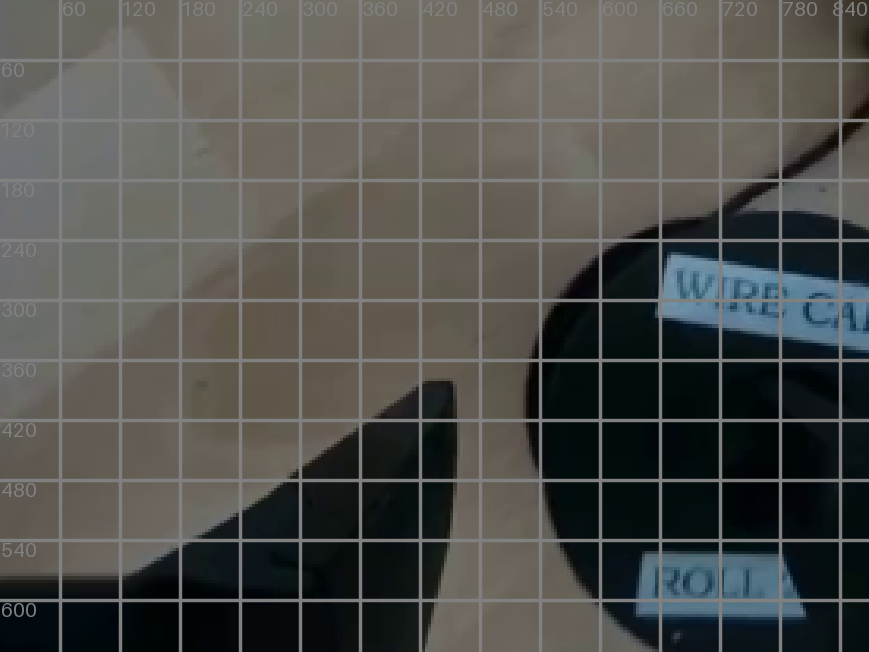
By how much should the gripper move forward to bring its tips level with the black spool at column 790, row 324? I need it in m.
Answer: about 0.005 m
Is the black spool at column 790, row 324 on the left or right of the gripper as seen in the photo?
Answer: right
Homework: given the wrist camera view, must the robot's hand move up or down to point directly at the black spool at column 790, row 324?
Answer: up
